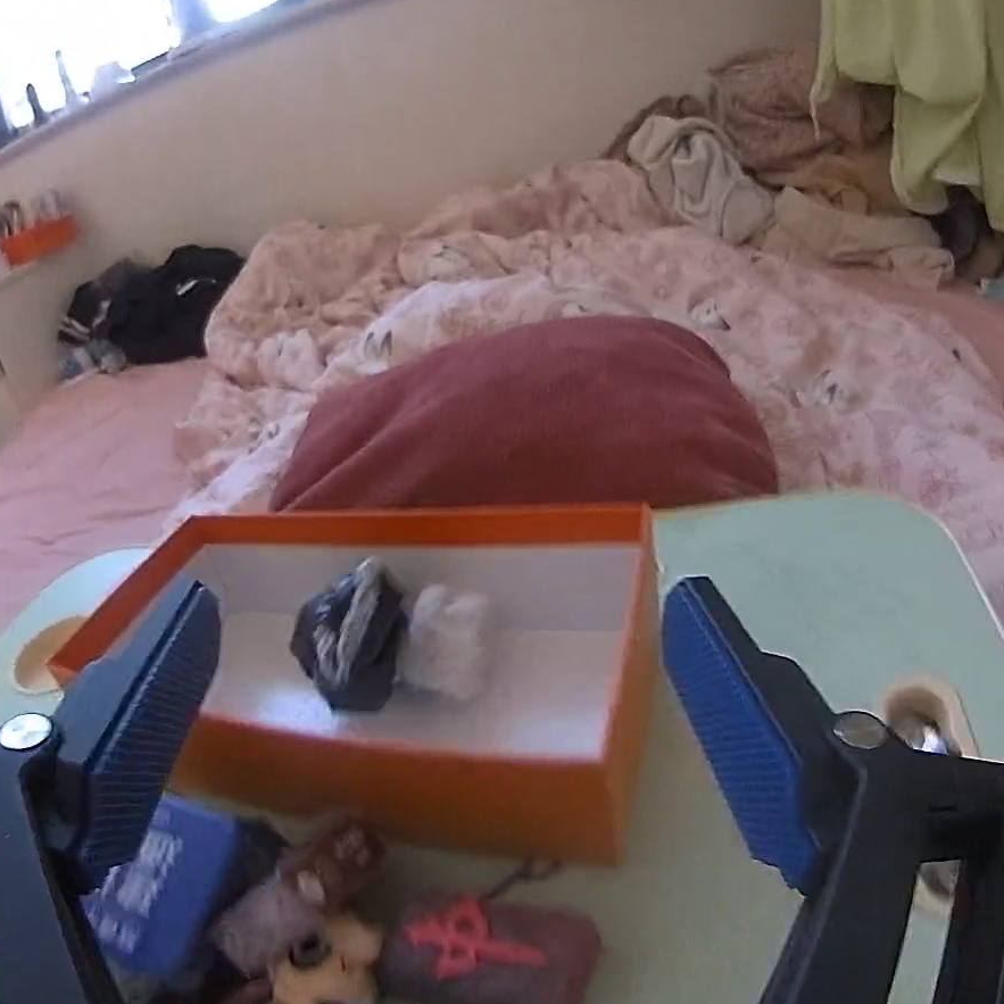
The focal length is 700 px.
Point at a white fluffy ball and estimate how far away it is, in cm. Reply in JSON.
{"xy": [449, 644], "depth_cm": 28.6}
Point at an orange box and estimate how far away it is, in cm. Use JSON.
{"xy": [441, 778], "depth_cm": 19.2}
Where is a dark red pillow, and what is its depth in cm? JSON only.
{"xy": [532, 425], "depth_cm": 42.8}
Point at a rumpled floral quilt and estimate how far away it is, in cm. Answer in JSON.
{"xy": [669, 300], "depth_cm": 81.0}
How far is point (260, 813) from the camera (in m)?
0.250
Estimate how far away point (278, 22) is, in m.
1.256
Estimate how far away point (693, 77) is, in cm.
114.8
